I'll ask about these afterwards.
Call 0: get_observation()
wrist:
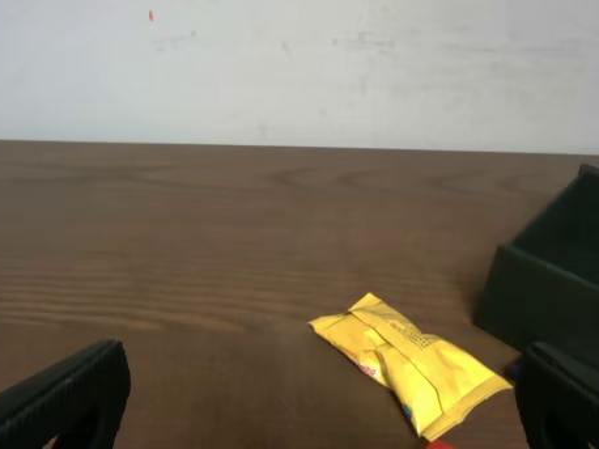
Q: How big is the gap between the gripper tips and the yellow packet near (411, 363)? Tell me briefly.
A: Estimated at 187 mm.
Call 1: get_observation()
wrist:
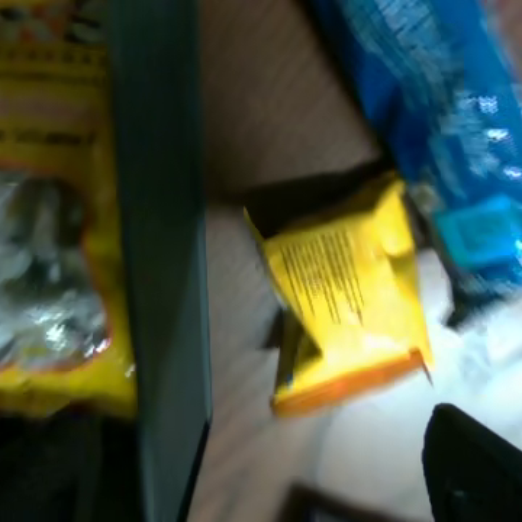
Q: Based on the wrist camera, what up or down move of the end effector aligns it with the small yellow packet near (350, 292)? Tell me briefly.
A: Just 1 mm up.
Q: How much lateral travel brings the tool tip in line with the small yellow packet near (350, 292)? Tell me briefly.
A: It comes to 29 mm to the right.
